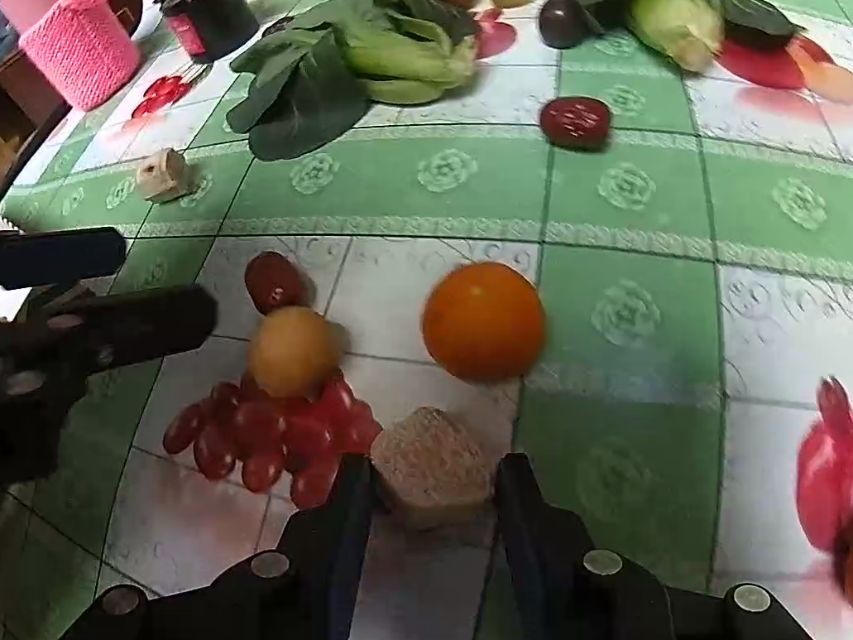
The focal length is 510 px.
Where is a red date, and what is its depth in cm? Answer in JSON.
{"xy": [274, 281], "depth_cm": 16.3}
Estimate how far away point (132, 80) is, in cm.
33.6
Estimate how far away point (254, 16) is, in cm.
30.0
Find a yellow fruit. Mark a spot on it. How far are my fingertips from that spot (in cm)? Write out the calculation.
Where the fingertips would meet: at (435, 477), depth ≈ 12.9 cm
Yellow fruit: at (292, 351), depth ≈ 14.1 cm
Ahead = object depth - fingertip depth = 14.1 - 12.9 = 1.2 cm
Right of the fingertips ≈ -4.1 cm
Down from the fingertips ≈ -3.2 cm
Straight-line distance = √(ahead² + right² + down²) = √(1.2² + (-4.1)² + (-3.2)²) = 5.3 cm
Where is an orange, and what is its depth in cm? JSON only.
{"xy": [482, 320], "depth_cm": 12.5}
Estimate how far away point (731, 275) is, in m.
0.142
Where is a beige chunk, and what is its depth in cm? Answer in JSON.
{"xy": [433, 467], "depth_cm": 11.7}
